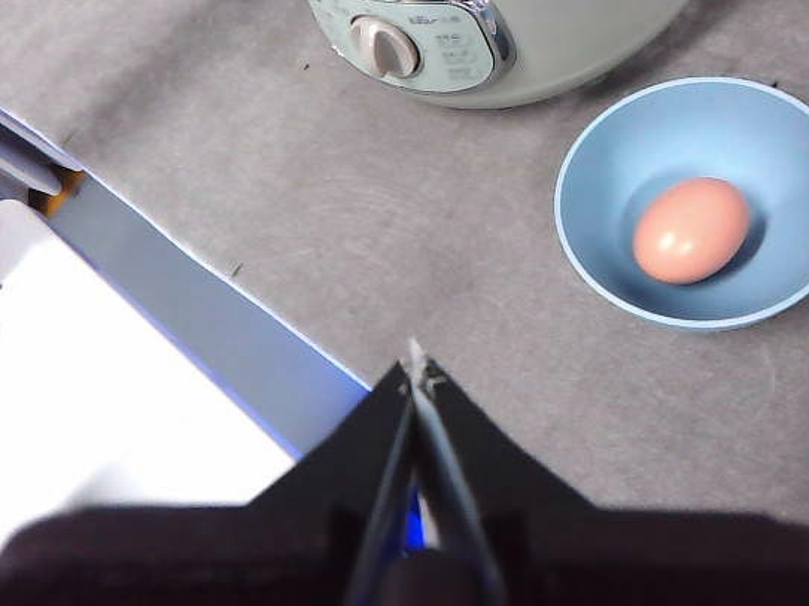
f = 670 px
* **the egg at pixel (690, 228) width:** 5.7 centimeters
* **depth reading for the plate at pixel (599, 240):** 33.3 centimeters
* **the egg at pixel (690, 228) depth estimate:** 30.6 centimeters
